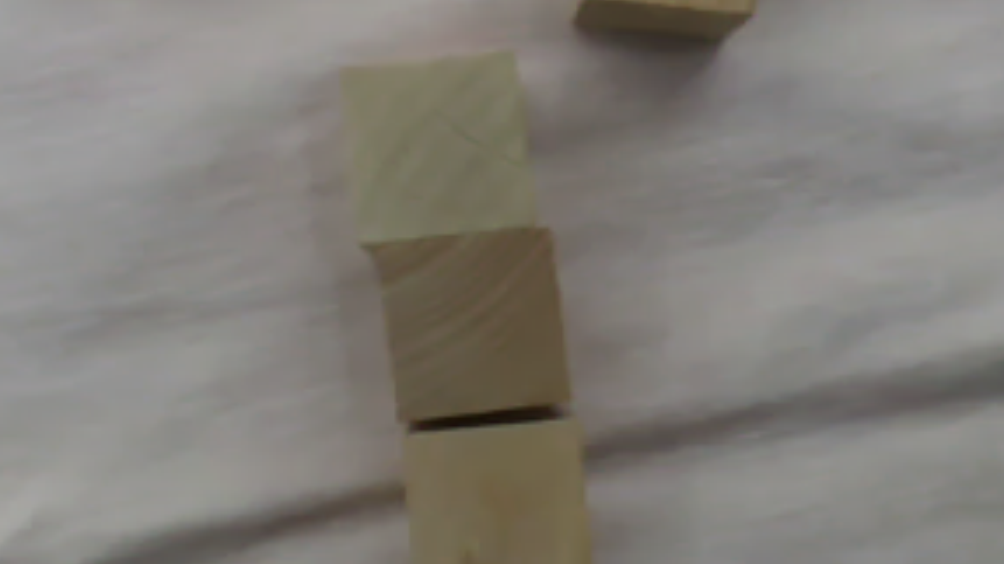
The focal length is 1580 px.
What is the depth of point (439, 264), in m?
0.263
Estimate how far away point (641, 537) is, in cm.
29.1
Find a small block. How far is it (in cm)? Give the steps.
Location: (439, 120)
Endpoints: (351, 158), (524, 139)
Size in the image = sqrt((524 - 351)**2 + (158 - 139)**2) = 174 px
True size ~ 2.9 cm
Distance from the camera = focal length * true size / size in the image = 1580 * 2.9 / 174 = 26.3 cm
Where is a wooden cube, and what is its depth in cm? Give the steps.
Location: (495, 478)
Endpoints: (409, 524), (586, 507)
Size in the image = sqrt((586 - 409)**2 + (524 - 507)**2) = 178 px
True size ~ 3.0 cm
Distance from the camera = focal length * true size / size in the image = 1580 * 3.0 / 178 = 26.6 cm
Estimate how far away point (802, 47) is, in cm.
29.4
